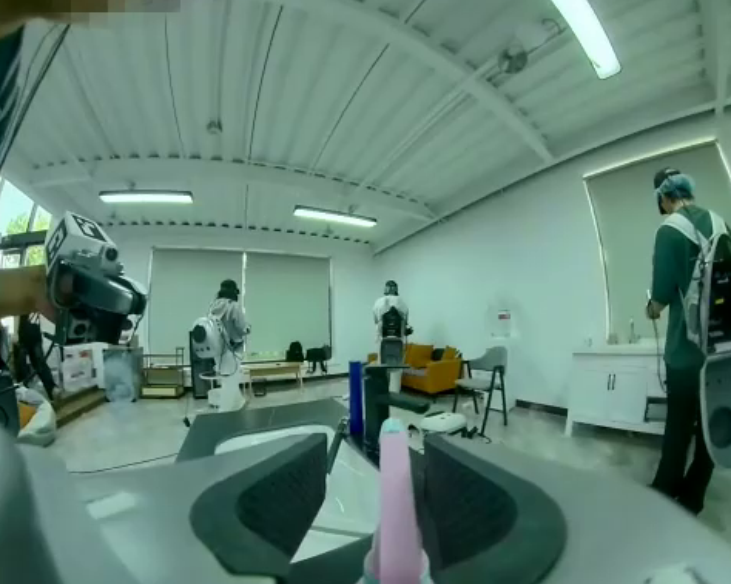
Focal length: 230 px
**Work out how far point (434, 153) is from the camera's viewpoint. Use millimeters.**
2582

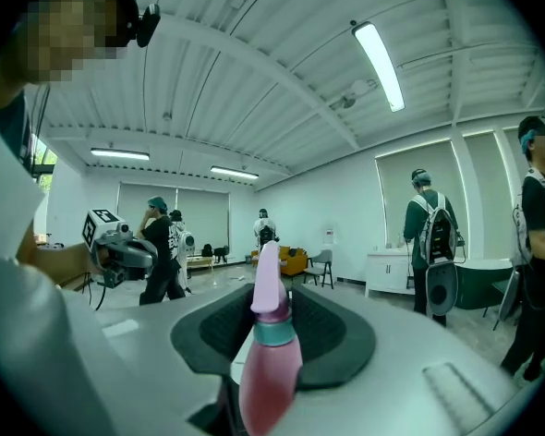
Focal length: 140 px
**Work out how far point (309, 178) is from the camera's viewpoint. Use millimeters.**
3764

